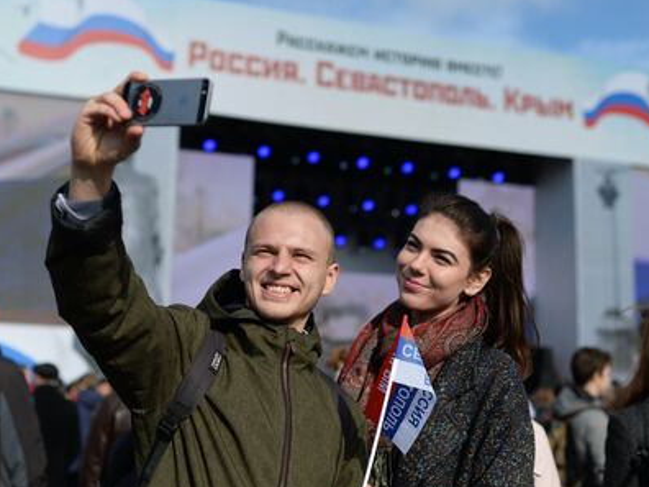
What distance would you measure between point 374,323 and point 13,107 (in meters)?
13.2

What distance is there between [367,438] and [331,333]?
15.6 metres

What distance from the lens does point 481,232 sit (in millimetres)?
2355

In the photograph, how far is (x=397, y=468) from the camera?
6.74 ft

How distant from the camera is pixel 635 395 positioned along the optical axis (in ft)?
10.5

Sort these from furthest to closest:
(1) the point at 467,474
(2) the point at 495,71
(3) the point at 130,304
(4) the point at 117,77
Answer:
1. (2) the point at 495,71
2. (4) the point at 117,77
3. (1) the point at 467,474
4. (3) the point at 130,304

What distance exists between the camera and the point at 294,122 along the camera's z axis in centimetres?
1609

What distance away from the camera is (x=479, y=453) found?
1.98 m

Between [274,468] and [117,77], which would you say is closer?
[274,468]

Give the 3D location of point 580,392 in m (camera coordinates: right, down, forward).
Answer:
(1.48, 0.86, 5.35)

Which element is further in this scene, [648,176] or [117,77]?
[648,176]

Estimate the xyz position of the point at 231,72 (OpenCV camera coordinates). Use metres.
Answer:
(-1.60, -2.93, 15.68)

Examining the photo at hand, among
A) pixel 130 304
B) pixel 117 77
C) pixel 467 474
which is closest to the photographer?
pixel 130 304

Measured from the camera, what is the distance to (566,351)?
710 inches

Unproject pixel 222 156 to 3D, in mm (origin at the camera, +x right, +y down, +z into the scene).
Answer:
(-1876, -1590, 16669)

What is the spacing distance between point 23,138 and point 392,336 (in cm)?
1316

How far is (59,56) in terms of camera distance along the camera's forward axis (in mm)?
14599

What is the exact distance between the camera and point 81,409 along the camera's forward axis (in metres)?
8.92

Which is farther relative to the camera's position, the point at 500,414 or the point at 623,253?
the point at 623,253

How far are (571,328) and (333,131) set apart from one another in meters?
6.04

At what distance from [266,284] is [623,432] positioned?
5.18 ft

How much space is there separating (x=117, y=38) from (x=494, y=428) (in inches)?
549

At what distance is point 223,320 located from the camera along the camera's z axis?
76.7 inches
